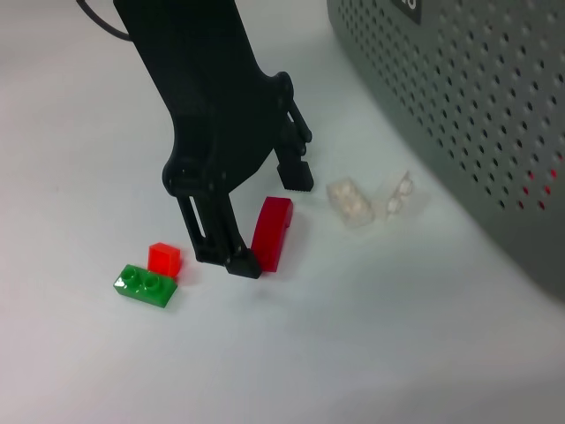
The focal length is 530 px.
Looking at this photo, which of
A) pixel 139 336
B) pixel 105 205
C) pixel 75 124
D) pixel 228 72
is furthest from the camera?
pixel 75 124

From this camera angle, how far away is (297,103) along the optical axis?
39.0 cm

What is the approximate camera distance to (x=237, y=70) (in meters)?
0.22

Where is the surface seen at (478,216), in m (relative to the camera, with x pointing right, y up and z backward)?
(0.101, -0.001, -0.286)

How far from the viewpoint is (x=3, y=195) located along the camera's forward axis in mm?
377

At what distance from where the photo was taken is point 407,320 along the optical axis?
0.27m

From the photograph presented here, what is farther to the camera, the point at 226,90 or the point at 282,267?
the point at 282,267

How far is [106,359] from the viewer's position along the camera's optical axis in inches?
11.25

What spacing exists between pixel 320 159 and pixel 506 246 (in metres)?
0.13

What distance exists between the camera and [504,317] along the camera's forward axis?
10.50 inches

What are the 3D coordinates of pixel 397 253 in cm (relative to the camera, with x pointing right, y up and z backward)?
(6.1, -2.2, -29.8)

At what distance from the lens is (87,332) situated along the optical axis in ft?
0.98

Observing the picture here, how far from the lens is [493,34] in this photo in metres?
0.21

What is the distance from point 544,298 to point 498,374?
0.05 metres

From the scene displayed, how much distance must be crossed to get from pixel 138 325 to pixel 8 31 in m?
0.38

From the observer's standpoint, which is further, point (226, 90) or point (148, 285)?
point (148, 285)

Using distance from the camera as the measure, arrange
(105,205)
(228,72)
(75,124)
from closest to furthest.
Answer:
(228,72), (105,205), (75,124)

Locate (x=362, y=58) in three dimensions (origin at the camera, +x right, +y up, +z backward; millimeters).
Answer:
(50, 104, -359)

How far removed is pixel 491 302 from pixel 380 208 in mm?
80

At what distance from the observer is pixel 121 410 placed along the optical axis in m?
0.27

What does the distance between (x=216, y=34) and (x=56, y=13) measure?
15.63 inches

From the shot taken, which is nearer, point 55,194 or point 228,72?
point 228,72

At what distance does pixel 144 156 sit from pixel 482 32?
0.801 feet
